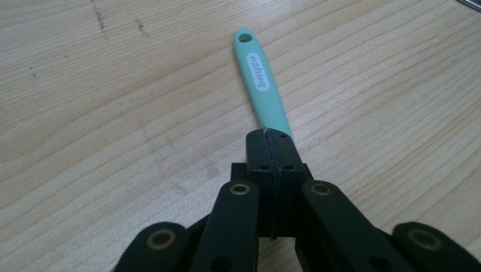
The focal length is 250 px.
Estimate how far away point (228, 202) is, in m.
0.066
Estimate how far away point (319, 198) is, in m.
0.067
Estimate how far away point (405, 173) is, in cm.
11.1
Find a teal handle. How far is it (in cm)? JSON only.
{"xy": [253, 62], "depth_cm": 12.8}
